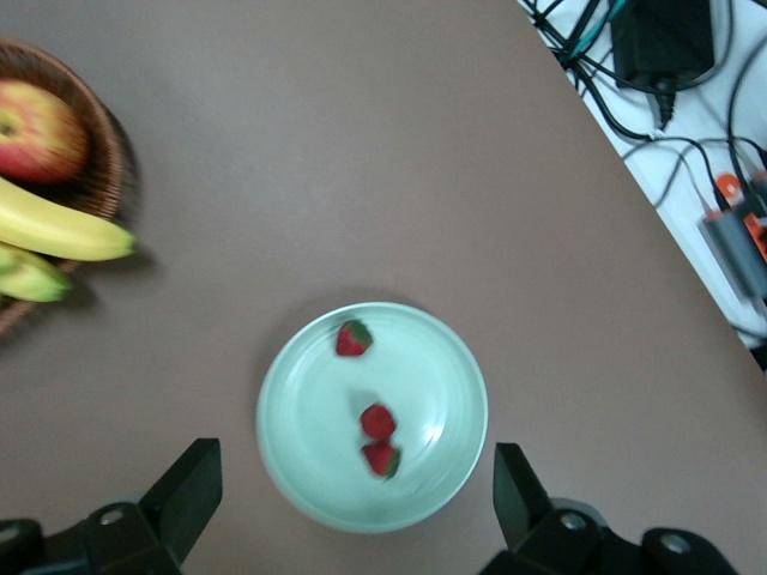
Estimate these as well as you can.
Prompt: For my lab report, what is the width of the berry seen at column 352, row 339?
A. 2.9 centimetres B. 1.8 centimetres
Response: A

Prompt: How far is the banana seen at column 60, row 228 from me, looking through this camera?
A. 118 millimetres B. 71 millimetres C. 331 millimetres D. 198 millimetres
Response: C

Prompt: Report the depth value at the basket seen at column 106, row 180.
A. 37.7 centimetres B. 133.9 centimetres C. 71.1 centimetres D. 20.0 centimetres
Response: A

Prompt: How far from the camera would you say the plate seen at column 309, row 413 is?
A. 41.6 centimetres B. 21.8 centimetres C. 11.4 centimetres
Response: A

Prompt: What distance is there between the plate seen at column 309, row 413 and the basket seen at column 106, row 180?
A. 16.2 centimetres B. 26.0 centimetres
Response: B

